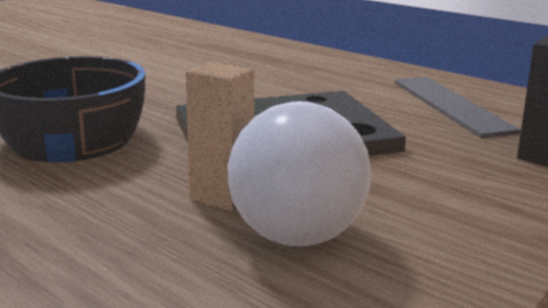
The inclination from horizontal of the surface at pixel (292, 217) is 80°.
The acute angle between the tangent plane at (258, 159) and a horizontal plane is 62°.
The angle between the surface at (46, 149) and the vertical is 23°.
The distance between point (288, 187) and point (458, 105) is 10in.
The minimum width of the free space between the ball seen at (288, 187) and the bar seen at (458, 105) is 6in.
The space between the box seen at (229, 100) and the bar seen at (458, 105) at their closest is 7in.
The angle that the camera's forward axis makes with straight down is 66°.
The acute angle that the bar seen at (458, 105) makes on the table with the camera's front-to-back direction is 17°.
